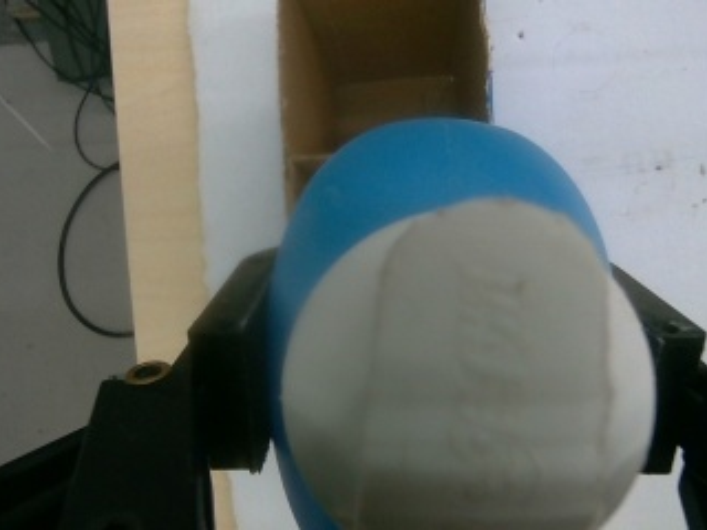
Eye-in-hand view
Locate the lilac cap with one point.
Can't see any lilac cap.
Find a white cap. Give the pixel, then the depth in millimeters.
x=467, y=369, 57 millimeters
